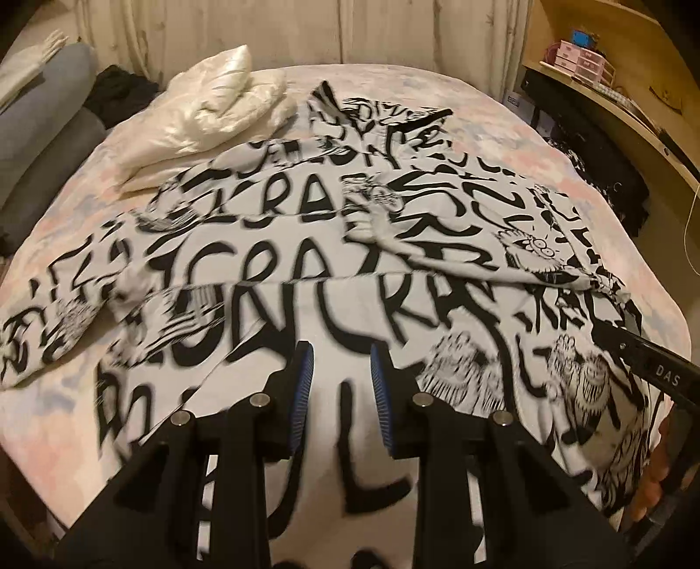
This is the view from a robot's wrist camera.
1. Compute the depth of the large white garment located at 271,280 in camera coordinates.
24.7 cm.
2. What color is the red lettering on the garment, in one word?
Black
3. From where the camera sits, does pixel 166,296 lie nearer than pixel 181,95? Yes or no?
Yes.
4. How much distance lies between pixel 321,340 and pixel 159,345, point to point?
15.3 cm.
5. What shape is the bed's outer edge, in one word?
Curved
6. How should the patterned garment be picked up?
Pinch a fold of the fabric gently between the jaws and lift slowly so it doesn't snag.
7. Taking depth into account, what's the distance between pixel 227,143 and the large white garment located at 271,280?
28.6 cm.
